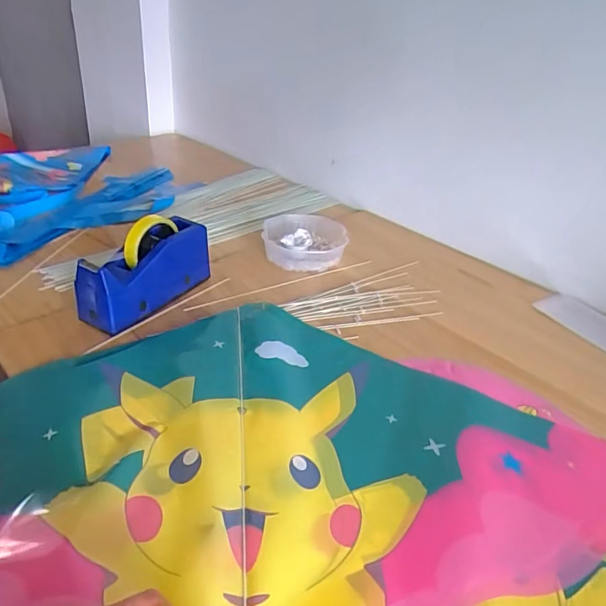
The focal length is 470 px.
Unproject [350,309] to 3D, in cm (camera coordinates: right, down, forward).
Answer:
(7.4, 1.0, 73.9)

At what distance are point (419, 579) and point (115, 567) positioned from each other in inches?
9.53

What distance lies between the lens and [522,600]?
38.8 cm

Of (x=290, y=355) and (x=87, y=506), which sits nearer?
(x=87, y=506)

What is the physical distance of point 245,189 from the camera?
3.768 ft

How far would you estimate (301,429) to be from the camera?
52.0 cm

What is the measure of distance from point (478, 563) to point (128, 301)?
1.662 ft

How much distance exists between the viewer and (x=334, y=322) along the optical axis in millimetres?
710

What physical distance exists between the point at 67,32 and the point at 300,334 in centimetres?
212.5

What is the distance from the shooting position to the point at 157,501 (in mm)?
425

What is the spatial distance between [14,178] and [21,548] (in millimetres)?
1001

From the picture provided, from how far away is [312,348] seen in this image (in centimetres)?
64.4

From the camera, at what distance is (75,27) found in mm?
1980

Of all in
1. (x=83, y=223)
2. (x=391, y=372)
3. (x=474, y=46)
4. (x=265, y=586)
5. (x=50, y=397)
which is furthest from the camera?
(x=83, y=223)

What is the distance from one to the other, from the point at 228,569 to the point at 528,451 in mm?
346

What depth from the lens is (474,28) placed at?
30.17 inches

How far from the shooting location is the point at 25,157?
122.0 cm

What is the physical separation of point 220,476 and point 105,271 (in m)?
0.312

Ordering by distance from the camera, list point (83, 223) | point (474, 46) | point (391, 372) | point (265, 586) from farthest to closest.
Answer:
point (83, 223) > point (474, 46) > point (391, 372) > point (265, 586)

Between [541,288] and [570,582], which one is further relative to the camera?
[541,288]

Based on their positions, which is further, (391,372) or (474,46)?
(474,46)

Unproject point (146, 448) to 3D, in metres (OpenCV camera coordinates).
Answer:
(-0.157, 0.146, 0.476)

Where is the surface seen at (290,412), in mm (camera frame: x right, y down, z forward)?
(-15, 123, 532)
